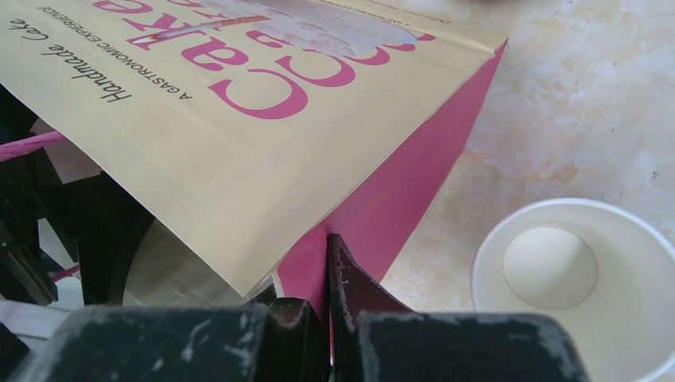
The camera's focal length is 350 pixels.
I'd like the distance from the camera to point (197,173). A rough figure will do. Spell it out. Eleven centimetres
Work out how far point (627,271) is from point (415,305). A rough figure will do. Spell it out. Eighteen centimetres
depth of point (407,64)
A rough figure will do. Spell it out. Nineteen centimetres
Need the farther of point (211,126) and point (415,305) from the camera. Point (415,305)
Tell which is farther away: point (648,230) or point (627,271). Point (627,271)
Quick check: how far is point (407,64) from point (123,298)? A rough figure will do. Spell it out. Nineteen centimetres
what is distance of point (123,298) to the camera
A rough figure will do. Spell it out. Eighteen centimetres
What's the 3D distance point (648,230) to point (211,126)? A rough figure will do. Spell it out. Nineteen centimetres
